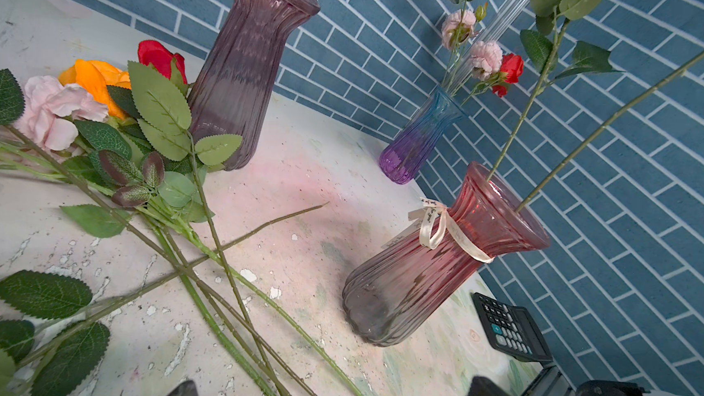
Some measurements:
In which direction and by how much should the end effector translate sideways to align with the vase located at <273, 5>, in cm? 5.3 cm left
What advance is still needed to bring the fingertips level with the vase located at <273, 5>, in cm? 27.0 cm
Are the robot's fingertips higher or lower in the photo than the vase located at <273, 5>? Lower
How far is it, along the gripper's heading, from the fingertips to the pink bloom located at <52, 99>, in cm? 19.6 cm
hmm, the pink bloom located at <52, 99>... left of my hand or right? Left
